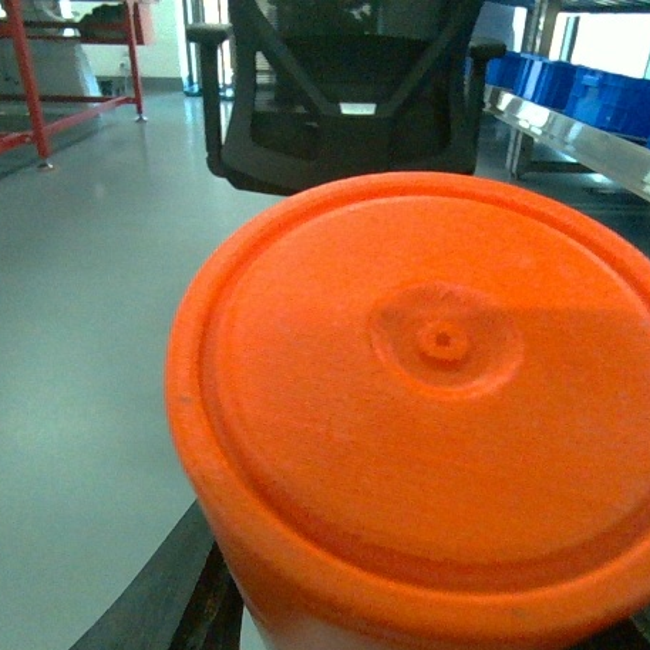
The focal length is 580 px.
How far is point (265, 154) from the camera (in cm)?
100.2
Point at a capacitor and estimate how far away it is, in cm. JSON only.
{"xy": [448, 400], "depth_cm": 6.1}
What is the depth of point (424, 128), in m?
1.014
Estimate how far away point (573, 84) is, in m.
1.829
